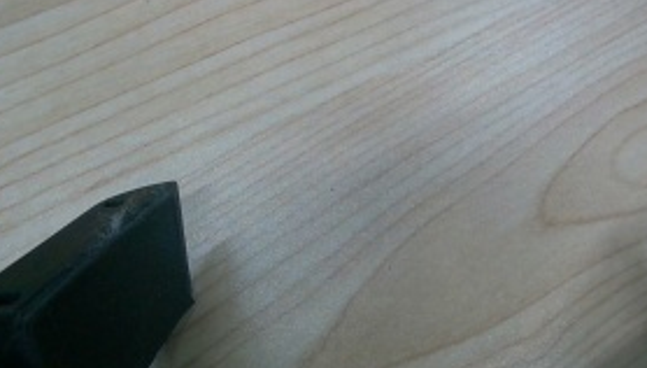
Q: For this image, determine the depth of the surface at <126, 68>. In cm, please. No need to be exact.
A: 13
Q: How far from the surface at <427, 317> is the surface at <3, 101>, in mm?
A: 108
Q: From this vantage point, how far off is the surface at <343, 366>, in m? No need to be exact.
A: 0.09
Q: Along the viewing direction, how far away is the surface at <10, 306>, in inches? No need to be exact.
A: 2
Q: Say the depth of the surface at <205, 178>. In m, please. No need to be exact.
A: 0.11
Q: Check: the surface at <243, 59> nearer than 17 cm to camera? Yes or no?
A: Yes.
